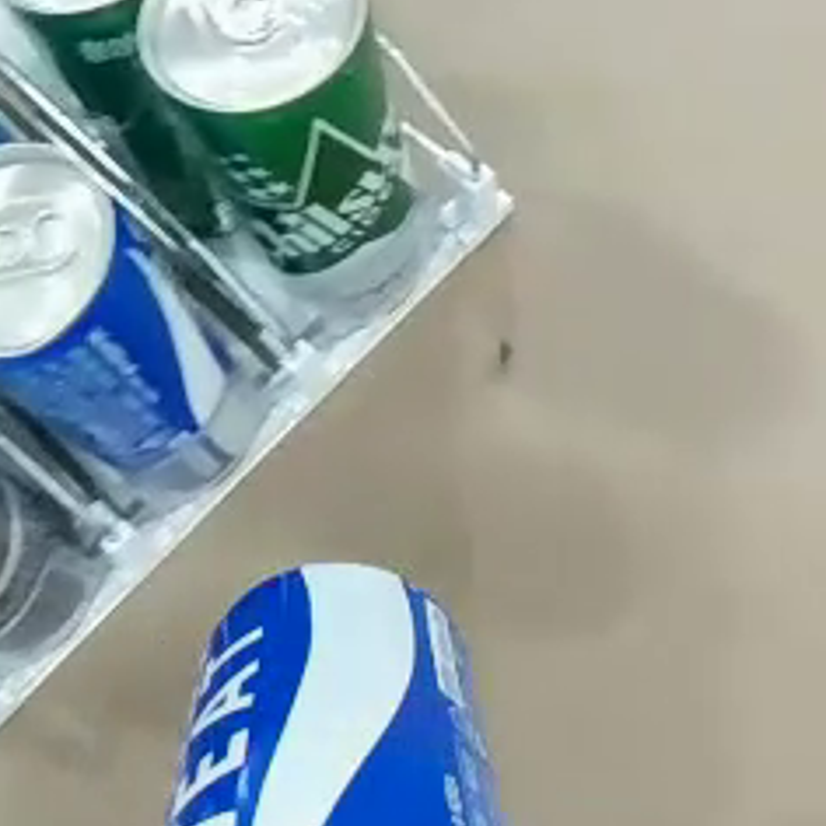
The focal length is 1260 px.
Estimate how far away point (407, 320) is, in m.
0.397
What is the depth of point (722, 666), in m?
0.363
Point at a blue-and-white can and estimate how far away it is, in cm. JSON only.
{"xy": [33, 288], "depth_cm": 26.6}
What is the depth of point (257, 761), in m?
0.151
